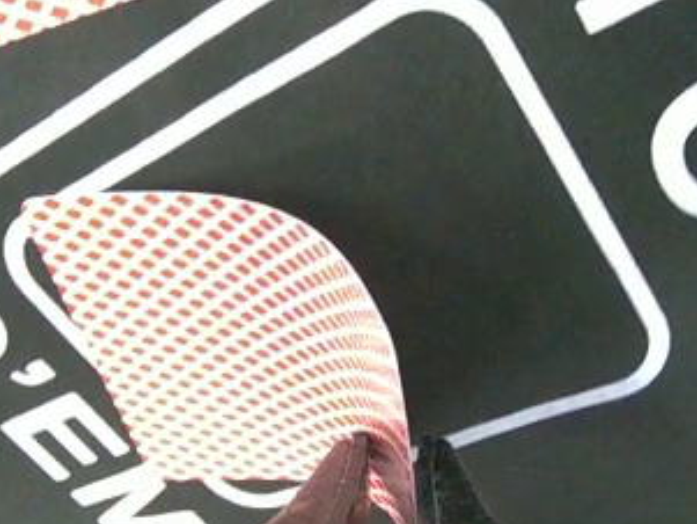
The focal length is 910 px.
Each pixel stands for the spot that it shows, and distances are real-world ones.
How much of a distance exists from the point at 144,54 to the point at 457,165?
4.6cm

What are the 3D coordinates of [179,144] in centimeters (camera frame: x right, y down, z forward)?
(-2.4, -1.7, 13.8)

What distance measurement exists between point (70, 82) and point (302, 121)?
0.034m

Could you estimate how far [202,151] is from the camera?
13.7 centimetres

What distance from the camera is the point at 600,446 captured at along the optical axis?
5.87 inches

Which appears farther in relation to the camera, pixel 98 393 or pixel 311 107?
pixel 98 393

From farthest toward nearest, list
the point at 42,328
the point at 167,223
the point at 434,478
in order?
the point at 42,328, the point at 167,223, the point at 434,478

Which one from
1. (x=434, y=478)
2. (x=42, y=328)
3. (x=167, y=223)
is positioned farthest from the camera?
(x=42, y=328)

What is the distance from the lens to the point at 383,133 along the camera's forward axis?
0.128m

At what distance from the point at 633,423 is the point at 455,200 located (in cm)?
4.9

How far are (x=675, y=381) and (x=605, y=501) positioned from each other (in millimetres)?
30

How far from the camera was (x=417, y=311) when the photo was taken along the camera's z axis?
0.143 metres

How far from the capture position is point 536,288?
0.136 m

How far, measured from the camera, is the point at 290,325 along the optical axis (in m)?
0.141

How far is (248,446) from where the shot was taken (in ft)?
0.520

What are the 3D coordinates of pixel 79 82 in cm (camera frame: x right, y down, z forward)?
(-3.8, -2.5, 13.6)

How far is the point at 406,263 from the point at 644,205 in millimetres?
36

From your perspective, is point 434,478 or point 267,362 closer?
point 434,478

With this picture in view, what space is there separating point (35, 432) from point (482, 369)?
0.091 metres

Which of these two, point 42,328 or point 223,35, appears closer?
point 223,35

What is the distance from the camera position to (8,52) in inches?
5.36

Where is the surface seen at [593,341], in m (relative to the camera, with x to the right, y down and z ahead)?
(0.038, 0.012, 0.138)

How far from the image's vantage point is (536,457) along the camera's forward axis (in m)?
0.154
